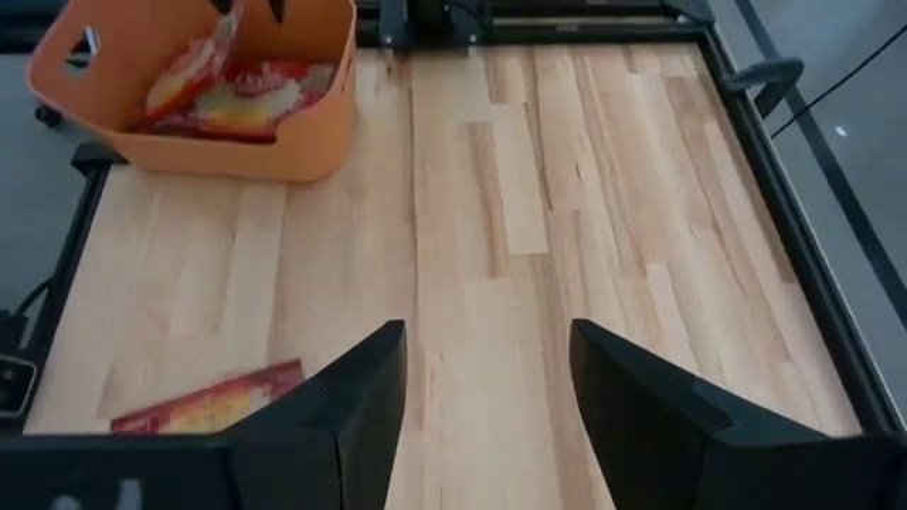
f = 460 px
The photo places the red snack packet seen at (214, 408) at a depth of 15.1 in.
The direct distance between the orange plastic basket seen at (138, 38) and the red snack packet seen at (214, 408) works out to 16.3 in.
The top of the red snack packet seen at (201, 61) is 3.2 in above the tabletop.
